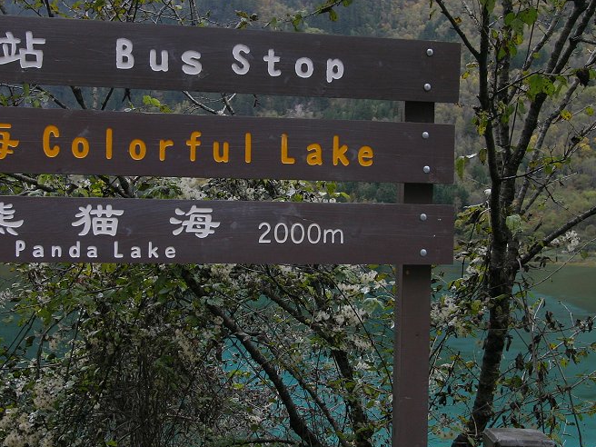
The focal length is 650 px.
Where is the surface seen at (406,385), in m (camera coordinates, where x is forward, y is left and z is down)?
(2.16, -0.36, 0.54)

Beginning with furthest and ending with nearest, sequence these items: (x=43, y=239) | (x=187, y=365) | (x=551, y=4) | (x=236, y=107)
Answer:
(x=236, y=107) > (x=187, y=365) > (x=551, y=4) > (x=43, y=239)

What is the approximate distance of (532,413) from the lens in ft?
10.0

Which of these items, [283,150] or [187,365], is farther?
[187,365]

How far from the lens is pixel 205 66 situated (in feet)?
6.88

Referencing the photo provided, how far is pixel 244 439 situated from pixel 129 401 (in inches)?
26.2

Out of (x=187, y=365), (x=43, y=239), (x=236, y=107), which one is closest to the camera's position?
(x=43, y=239)

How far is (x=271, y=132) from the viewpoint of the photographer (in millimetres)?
2085

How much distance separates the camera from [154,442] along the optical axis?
3091mm

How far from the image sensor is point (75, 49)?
205 centimetres

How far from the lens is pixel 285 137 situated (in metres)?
2.09

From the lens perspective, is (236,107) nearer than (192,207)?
No

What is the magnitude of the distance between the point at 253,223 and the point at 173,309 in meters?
1.36

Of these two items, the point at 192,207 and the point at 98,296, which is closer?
the point at 192,207

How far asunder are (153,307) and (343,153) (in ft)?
5.05

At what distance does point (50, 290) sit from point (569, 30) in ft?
9.54

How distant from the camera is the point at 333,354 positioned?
11.4ft

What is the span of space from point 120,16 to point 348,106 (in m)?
5.45

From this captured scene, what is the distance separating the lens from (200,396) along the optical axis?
331 cm

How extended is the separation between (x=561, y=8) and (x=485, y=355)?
5.51 feet

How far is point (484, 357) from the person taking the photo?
3.33 m

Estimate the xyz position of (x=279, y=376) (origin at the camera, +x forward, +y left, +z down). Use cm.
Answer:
(350, 10, 83)

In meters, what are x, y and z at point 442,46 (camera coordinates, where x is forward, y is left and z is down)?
(2.19, -0.48, -0.59)
